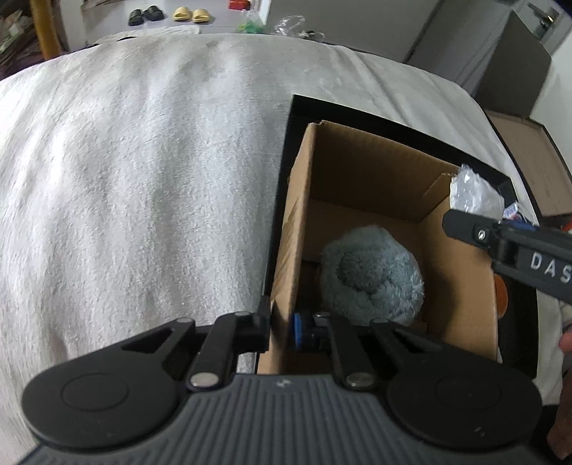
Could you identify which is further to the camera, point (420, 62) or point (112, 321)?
point (420, 62)

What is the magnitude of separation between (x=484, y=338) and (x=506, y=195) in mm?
349

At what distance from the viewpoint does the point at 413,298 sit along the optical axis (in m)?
0.154

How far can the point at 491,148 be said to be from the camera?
403mm

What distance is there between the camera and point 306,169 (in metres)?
0.152

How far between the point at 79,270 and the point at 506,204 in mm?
592

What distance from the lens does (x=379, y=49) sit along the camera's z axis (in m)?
1.199

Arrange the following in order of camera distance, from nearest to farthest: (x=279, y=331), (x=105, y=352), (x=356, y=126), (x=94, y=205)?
(x=105, y=352) < (x=279, y=331) < (x=94, y=205) < (x=356, y=126)

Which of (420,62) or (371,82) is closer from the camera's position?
(371,82)

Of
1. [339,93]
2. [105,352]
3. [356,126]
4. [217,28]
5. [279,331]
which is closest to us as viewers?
[105,352]

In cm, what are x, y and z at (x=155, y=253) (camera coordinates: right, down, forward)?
(-10.8, 1.3, 20.7)

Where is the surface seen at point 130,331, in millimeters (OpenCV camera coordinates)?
(-122, 74, 178)

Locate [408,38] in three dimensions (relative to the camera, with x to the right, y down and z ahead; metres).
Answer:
(0.737, -1.177, 1.100)

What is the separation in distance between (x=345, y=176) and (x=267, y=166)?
89 mm

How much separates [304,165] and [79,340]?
22.8cm

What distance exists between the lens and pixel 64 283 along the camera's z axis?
179 mm

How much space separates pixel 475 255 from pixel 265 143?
0.768 ft

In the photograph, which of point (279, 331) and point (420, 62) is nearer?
point (279, 331)

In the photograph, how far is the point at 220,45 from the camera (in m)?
0.363

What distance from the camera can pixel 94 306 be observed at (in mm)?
179

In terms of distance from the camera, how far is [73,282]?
182 millimetres

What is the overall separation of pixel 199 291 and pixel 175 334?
0.409ft

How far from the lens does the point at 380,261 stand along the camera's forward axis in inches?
6.41
